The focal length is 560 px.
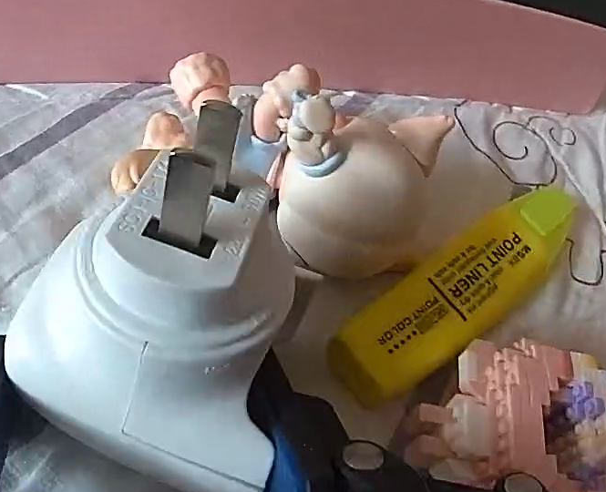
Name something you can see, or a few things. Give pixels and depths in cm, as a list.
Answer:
- pink block-built doughnut [536, 426]: 11.1 cm
- white two-prong plug adapter [171, 326]: 8.2 cm
- yellow highlighter [454, 294]: 14.1 cm
- pig figurine [354, 189]: 12.6 cm

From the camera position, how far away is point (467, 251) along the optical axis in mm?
151

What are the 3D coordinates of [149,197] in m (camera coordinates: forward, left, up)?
(0.086, 0.024, 0.008)

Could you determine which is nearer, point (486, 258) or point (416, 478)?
point (416, 478)

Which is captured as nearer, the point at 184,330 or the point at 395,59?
the point at 184,330

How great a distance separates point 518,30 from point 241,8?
0.111 m

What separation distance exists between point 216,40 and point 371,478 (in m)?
0.142

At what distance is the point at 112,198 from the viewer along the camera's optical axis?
5.64 inches

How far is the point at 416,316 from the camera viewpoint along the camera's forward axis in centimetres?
13.4

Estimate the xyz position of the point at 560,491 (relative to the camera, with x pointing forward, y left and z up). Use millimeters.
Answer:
(103, -59, -51)

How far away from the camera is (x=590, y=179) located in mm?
210

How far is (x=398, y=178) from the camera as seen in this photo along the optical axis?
12.7 cm

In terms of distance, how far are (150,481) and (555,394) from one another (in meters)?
0.092

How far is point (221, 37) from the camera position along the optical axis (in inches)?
6.79

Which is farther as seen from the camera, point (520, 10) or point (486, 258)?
point (520, 10)

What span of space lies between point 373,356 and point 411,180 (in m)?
0.040

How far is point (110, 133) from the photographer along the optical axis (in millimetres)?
158

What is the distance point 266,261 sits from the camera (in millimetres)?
91
